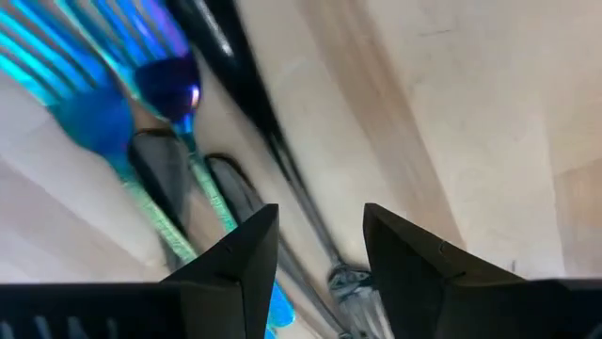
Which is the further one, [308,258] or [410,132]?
[308,258]

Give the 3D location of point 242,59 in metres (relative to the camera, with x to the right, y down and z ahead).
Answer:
(-0.019, -0.035, 0.099)

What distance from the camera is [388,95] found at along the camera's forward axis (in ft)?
0.361

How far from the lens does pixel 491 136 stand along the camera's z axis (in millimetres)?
123

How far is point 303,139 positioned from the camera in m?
0.116

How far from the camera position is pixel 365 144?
0.120 metres

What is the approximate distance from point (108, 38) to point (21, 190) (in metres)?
0.074

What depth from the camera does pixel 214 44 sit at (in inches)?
3.76

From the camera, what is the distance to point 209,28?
9.3 centimetres

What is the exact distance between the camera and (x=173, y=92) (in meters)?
0.101

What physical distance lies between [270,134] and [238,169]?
2.0 centimetres

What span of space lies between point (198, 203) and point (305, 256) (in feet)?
0.188

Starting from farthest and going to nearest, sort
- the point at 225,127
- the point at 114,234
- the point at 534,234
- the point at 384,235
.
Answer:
the point at 534,234 > the point at 114,234 > the point at 225,127 > the point at 384,235

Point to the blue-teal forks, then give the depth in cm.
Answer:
[112, 112], 10.3 cm

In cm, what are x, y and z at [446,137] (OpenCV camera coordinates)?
(5.8, -1.2, 12.2)

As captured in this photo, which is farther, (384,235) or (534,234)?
(534,234)

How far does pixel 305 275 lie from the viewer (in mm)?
157

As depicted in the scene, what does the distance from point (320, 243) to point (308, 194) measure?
30 millimetres
